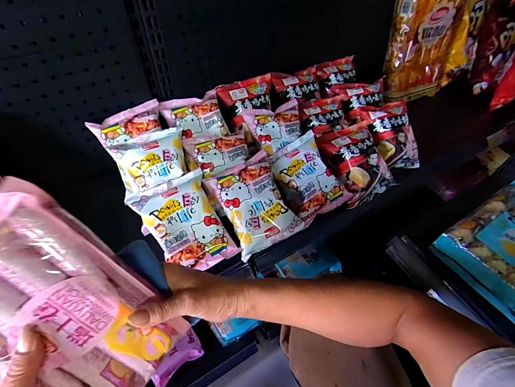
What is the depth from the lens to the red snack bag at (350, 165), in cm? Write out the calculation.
Edge pixels: (336, 131), (371, 200)
True size across the line of sight ≈ 16.6 cm
Size in the image = √((371 - 336)² + (200 - 131)²) = 77 px
Focal length ≈ 280 px
Depth = focal length · true size / size in the image = 280 · 16.6 / 77 = 60.4 cm
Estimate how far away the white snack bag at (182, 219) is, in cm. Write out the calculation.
Edge pixels: (162, 183), (205, 270)
True size across the line of sight ≈ 17.1 cm
Size in the image = √((205 - 162)² + (270 - 183)²) = 97 px
Depth = focal length · true size / size in the image = 280 · 17.1 / 97 = 49.4 cm
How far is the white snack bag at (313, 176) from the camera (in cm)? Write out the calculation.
Edge pixels: (286, 145), (327, 212)
True size across the line of sight ≈ 16.1 cm
Size in the image = √((327 - 286)² + (212 - 145)²) = 79 px
Depth = focal length · true size / size in the image = 280 · 16.1 / 79 = 57.1 cm
